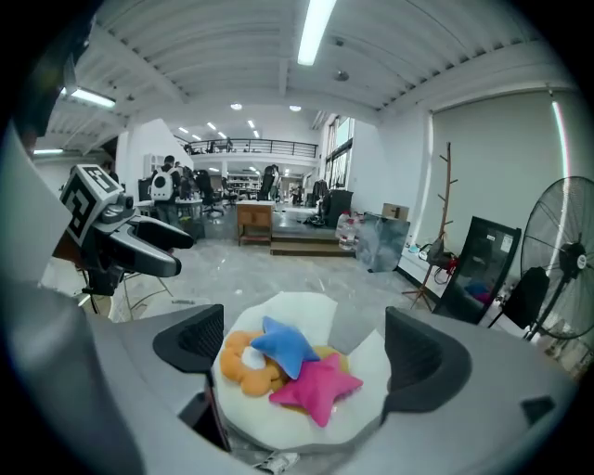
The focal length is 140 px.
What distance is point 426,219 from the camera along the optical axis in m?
1.596

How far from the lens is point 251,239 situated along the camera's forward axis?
8.038ft

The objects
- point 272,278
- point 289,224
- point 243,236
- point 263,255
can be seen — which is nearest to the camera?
point 272,278

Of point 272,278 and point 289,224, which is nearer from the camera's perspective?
point 272,278

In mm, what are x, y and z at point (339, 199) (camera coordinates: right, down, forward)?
(833, -837, 2976)

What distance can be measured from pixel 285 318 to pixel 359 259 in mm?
1764

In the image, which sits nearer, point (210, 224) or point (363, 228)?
point (363, 228)

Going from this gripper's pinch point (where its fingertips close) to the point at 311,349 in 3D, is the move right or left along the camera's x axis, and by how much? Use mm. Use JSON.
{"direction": "right", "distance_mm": 56}

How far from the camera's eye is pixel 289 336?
0.569 metres

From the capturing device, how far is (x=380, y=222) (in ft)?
5.600

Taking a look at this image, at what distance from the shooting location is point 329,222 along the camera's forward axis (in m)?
3.110

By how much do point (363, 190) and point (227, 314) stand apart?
3.347 m

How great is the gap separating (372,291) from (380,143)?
9.012 feet

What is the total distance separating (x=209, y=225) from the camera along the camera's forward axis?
8.185 feet

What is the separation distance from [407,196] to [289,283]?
2100mm

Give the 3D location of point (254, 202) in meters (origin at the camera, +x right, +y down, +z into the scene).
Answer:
(-0.776, -0.585, 2.228)

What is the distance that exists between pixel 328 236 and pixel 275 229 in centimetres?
103.4

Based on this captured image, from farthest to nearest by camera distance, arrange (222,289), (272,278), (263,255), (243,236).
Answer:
(243,236) → (263,255) → (272,278) → (222,289)

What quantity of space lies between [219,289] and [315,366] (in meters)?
1.202

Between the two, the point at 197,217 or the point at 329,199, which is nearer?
the point at 197,217

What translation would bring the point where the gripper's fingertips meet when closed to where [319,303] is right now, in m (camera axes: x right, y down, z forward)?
(0.134, 0.406, 0.809)

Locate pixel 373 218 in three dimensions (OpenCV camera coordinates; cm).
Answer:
(103.9, -27.9, 187.9)

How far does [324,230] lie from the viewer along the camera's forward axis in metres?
2.888

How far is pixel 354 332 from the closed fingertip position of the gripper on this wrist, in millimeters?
869

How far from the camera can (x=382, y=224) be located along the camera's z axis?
1679mm

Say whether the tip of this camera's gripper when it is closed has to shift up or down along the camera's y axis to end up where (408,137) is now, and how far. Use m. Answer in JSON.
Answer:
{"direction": "up", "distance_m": 1.616}

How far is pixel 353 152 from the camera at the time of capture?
3.433 m
